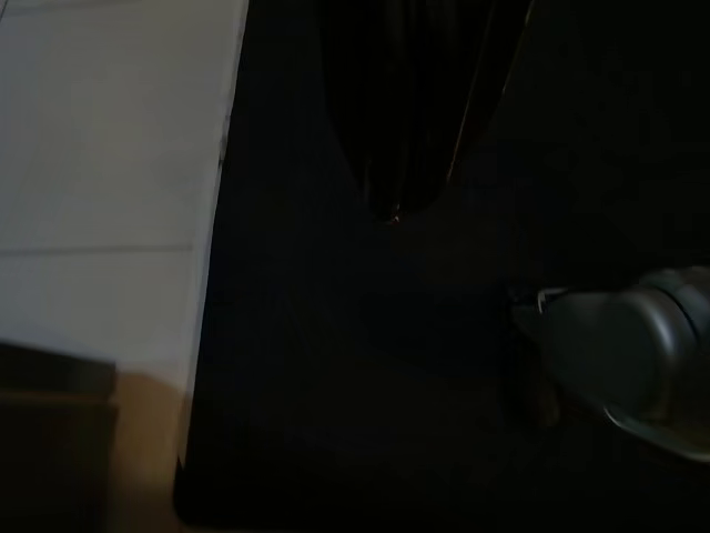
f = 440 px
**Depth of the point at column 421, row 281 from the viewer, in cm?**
Roughly 53.8 centimeters

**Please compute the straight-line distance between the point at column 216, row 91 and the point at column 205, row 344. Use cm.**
Roughly 36.0 centimeters

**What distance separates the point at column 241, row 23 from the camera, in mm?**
Roughly 660 millimeters

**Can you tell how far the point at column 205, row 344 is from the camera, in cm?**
Roughly 54.9 centimeters

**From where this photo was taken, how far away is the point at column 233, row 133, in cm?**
Roughly 62.7 centimeters

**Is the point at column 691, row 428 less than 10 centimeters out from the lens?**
No

